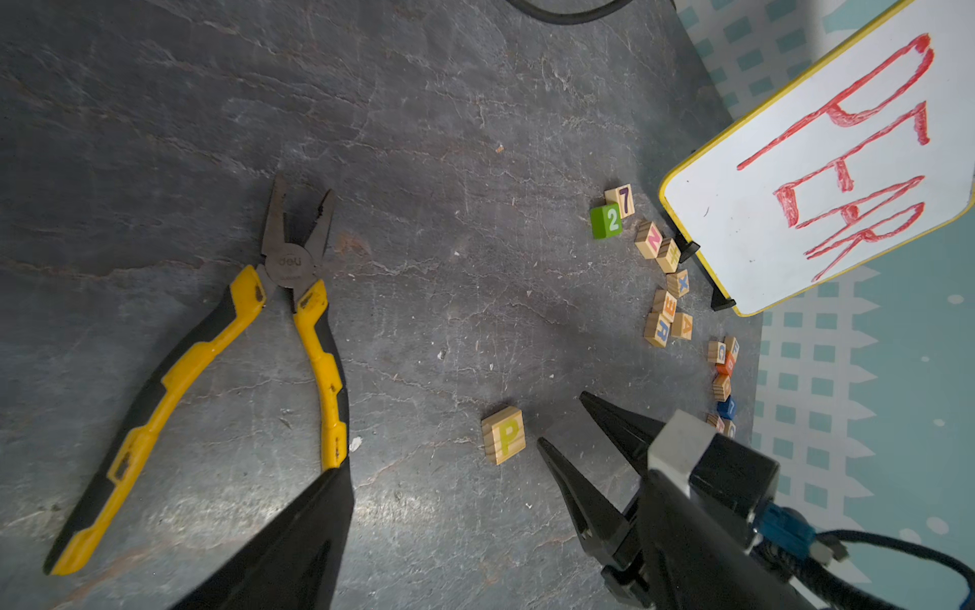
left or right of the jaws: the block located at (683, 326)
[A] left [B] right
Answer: [B] right
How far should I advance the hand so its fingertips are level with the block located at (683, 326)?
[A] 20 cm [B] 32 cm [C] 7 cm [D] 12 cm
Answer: [B] 32 cm
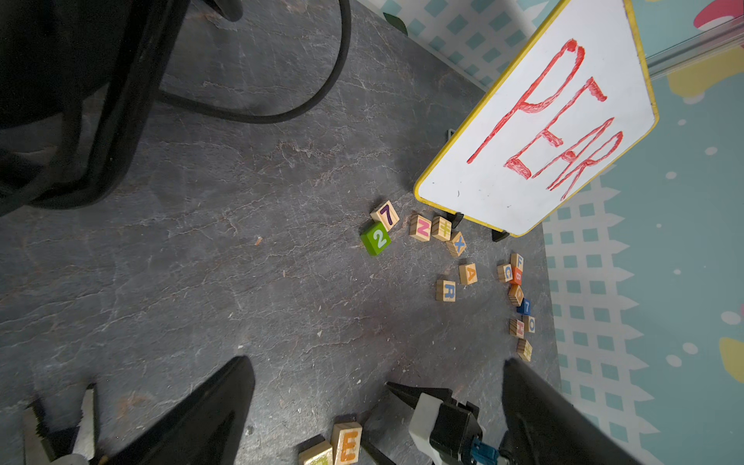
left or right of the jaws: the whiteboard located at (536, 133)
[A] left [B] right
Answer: [B] right
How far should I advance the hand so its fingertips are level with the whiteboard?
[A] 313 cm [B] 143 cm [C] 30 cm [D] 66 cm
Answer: [C] 30 cm
